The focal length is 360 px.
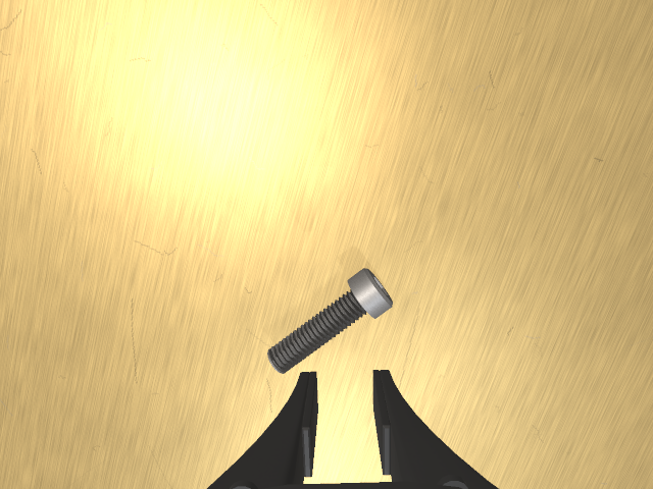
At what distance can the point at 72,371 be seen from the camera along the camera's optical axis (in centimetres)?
21.8

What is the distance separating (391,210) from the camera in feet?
0.634

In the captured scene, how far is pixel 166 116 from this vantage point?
191 mm

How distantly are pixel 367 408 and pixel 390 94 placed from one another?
17.6cm

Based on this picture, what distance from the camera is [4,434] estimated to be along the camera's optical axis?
22.7cm

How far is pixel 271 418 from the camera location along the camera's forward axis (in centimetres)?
21.7

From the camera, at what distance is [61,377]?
21.9 cm

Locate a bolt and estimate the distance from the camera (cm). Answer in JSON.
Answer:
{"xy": [332, 321], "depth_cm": 18.5}

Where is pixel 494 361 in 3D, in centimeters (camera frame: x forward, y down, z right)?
(20.5, 6.7, 9.7)

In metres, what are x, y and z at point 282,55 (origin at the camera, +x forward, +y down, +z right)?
(0.183, -0.095, -0.022)

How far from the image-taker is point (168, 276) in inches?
8.09

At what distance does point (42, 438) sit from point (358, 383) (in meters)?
0.194

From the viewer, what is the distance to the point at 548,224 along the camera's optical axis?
0.190m

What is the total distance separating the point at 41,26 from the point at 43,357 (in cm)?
17.7

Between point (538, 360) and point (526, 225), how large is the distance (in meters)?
0.079
